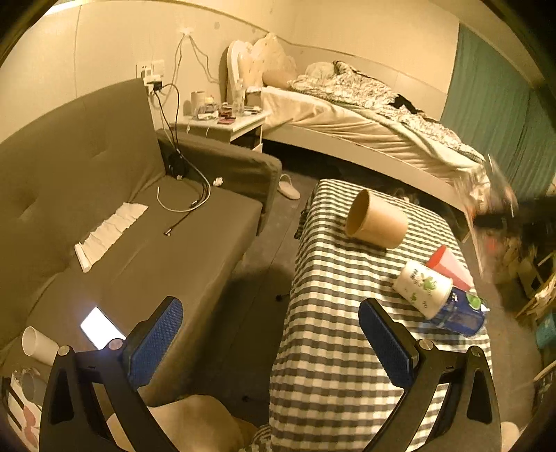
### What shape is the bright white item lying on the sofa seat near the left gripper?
Rectangular

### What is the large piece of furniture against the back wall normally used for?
Sleeping

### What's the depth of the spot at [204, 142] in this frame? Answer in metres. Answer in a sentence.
I'd say 0.750 meters.

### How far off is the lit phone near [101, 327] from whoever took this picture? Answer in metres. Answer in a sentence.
I'd estimate 0.347 meters.

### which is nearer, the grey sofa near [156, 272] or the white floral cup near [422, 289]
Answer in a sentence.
I'd say the white floral cup.

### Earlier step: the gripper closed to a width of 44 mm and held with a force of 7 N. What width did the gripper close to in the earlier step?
44 mm

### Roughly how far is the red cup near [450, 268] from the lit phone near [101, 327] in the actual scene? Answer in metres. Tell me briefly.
About 0.715 meters.

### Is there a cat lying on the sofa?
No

